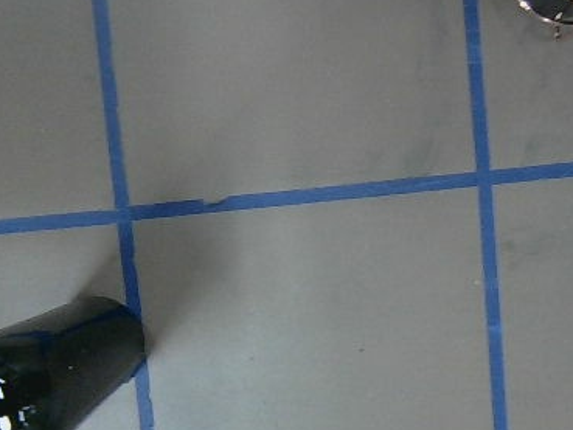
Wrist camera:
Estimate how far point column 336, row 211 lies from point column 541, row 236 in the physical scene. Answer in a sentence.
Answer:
My estimate is 142 millimetres.
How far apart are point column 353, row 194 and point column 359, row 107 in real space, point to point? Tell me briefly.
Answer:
Roughly 59 millimetres.
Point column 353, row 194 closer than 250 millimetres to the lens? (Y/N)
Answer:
N
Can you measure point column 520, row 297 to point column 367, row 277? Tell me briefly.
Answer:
About 107 millimetres apart.
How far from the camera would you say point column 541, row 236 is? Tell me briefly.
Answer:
Looks like 475 millimetres.
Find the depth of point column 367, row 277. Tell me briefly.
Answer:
Close to 490 millimetres.
